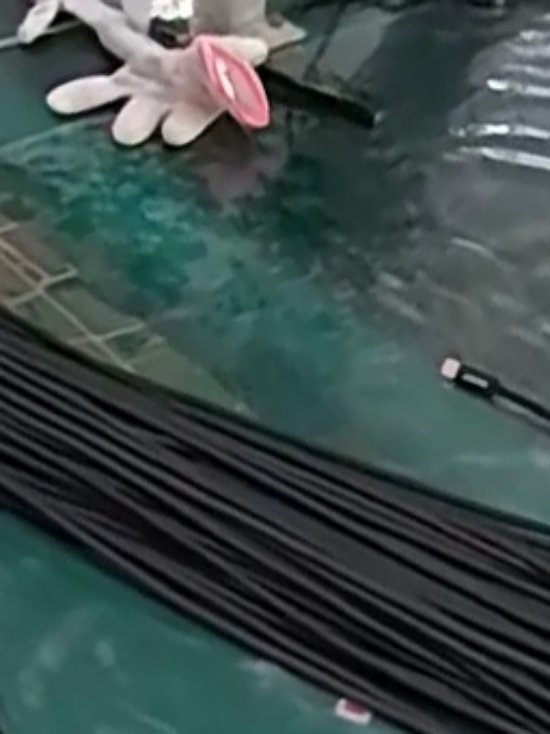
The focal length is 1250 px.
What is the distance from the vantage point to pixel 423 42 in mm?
908

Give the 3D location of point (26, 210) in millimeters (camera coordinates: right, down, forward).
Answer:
(-131, -82, 658)

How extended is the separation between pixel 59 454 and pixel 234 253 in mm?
192

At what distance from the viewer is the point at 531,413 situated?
23.08 inches

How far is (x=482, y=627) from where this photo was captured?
0.452 m

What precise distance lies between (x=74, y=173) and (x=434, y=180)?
0.708 feet

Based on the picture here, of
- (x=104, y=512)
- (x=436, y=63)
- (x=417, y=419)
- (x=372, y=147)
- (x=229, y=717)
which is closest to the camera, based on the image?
(x=229, y=717)

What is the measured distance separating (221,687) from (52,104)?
41.9 cm

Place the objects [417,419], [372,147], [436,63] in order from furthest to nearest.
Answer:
[436,63], [372,147], [417,419]

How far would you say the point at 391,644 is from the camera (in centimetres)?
44.9

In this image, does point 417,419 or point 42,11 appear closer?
point 417,419

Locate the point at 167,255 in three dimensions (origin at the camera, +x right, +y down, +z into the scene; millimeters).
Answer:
(-56, -57, 648)

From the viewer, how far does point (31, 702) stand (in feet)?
1.405

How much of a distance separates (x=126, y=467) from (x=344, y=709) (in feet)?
0.430

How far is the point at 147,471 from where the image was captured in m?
0.495

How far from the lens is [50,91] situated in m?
0.747

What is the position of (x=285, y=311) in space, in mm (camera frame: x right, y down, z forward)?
(5, -27, 631)

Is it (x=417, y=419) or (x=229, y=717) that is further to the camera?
(x=417, y=419)

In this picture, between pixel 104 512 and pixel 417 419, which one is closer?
pixel 104 512

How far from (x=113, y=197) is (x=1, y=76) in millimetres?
164

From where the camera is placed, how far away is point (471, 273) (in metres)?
0.666

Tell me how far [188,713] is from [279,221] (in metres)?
0.323

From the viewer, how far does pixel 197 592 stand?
0.463m
